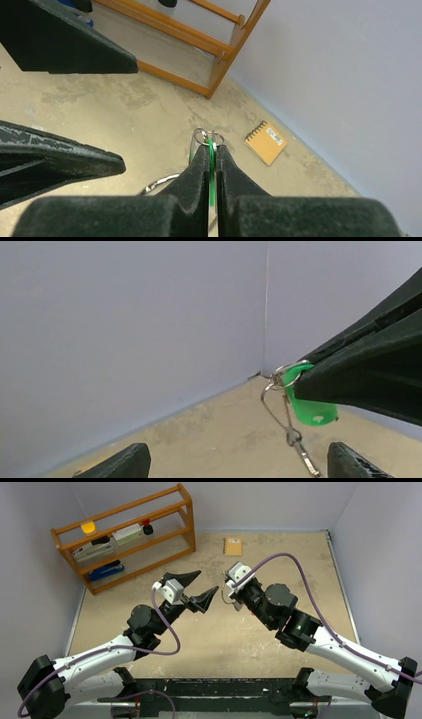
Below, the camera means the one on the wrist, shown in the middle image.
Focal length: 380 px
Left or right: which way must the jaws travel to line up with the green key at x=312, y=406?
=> The side of the gripper that the green key at x=312, y=406 is on is the right.
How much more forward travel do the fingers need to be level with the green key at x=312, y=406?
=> Only counting the approach direction, the green key at x=312, y=406 is forward of the fingertip plane by 4.4 cm.
